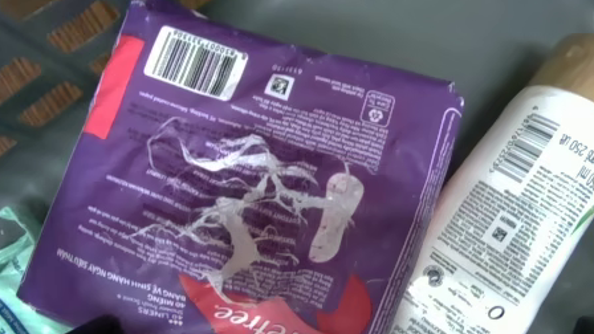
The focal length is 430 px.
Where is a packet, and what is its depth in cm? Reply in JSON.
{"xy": [239, 219], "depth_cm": 13.7}
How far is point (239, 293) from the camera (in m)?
0.137
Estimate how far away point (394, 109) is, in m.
0.142
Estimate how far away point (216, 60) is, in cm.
14.7
